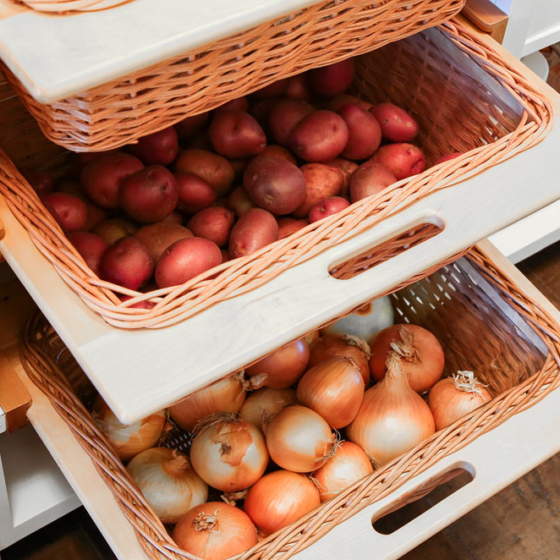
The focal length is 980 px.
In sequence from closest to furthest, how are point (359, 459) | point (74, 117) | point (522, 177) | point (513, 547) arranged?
point (74, 117) → point (522, 177) → point (359, 459) → point (513, 547)

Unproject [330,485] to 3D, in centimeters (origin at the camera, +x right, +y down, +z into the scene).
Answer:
(5, 20, 95)

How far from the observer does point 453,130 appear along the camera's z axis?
3.19 ft

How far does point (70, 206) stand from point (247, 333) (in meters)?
0.28

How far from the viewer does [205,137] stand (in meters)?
0.96

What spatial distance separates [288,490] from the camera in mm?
921

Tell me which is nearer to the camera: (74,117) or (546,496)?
(74,117)

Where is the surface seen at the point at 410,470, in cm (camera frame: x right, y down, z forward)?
(11, 17, 88)

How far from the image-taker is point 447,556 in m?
1.18

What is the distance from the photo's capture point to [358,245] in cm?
72

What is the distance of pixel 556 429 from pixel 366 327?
25cm

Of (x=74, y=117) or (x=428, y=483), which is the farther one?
(x=428, y=483)

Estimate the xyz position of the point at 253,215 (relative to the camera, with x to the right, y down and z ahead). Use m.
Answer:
(-0.02, -0.06, 0.86)

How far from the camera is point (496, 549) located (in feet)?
3.90

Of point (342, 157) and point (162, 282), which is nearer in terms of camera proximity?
point (162, 282)

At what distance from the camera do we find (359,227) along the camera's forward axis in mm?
733

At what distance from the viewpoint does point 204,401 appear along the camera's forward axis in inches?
38.4

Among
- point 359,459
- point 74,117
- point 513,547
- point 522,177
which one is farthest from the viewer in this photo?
point 513,547

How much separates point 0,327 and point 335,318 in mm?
426

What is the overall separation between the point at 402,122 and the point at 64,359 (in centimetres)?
41

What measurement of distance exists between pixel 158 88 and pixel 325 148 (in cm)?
32

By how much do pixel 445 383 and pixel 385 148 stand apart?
0.82ft

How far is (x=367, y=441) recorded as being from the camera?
0.98 meters
